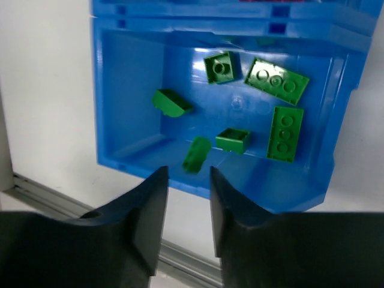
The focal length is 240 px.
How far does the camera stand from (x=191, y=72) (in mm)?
307

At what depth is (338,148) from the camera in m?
0.260

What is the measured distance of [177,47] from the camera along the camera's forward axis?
30.4 centimetres

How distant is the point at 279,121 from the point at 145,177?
0.531 ft

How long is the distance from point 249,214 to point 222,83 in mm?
234

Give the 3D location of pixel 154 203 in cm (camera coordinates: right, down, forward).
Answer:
(-2.0, 2.9, 11.0)

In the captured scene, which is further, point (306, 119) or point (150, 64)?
point (150, 64)

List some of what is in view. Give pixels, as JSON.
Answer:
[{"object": "small green brick", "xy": [197, 153]}]

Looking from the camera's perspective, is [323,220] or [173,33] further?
[173,33]

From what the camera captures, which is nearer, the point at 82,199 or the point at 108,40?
the point at 108,40

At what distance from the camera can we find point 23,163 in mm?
535

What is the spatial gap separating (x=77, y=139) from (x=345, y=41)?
0.429 m

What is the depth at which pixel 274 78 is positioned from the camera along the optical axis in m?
0.260

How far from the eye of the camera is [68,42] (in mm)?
384

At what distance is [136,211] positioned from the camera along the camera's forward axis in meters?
0.081

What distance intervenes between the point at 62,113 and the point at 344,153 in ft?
1.488

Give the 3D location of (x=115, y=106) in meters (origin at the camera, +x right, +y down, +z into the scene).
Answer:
(-0.089, -0.039, 0.255)

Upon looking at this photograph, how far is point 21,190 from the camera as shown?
0.584 m
